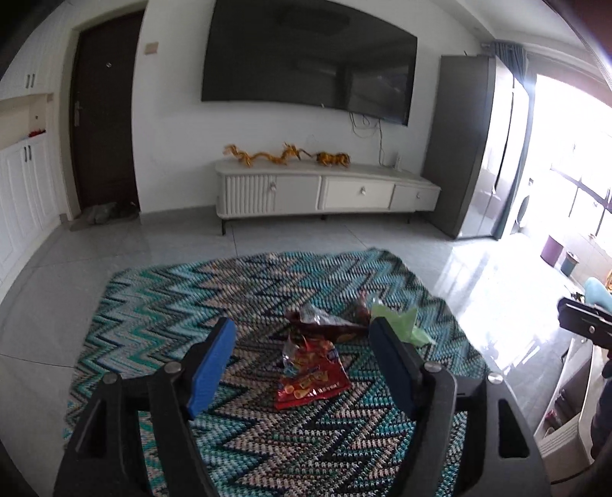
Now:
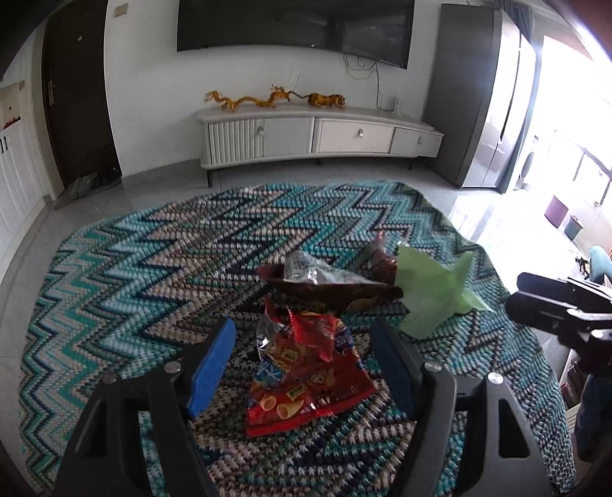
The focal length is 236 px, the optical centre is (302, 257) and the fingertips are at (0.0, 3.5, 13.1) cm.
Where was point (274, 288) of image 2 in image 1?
[292, 326]
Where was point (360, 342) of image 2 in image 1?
[344, 360]
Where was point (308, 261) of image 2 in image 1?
[314, 310]
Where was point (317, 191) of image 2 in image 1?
[321, 259]
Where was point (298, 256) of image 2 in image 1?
[308, 306]
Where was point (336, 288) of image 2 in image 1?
[330, 327]
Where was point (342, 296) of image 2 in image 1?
[334, 332]
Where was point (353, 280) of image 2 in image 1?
[341, 322]
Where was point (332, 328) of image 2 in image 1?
[327, 348]
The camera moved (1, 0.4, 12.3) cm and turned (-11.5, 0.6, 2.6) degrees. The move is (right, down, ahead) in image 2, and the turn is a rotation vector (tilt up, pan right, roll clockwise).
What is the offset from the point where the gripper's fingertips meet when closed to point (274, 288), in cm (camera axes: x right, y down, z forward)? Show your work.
In image 1: (292, 326)
Lens distortion: small
Without the rotation = (292, 326) rotated by (11.5, -0.6, -2.6) degrees = (292, 277)
Parallax in x = 292 - 274 = 18 px
Pixels from centre = 292 - 302 = -10 px
Depth = (focal length * move right - pixels from centre * move ahead) / parallax = (236 * 1 - (-10) * 12.3) / 18 = (236 - (-123)) / 18 = 359 / 18 = 19.9 cm
Right of the camera = (x - centre x) * depth / focal length = (274 - 302) * 19.9 / 236 = -2.4 cm
Down from the camera = (y - centre y) * depth / focal length = (288 - 257) * 19.9 / 236 = 2.6 cm
From the fingertips = (right, down, depth) - fingertips = (-2.4, 2.6, 19.9) - (0.0, 3.5, 13.1) = (-2.4, -0.9, 6.8) cm
Between the fingers? no
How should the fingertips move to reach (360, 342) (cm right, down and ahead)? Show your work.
In image 1: (344, 360)
Lens distortion: too large to triangulate
Depth by eye: about 16.7 cm
Right of the camera: about 4.4 cm
Down from the camera: about 6.5 cm
From the fingertips = (right, down, depth) - fingertips = (4.4, 6.5, 16.7) - (0.0, 3.5, 13.1) = (4.4, 3.0, 3.6) cm
Between the fingers? no
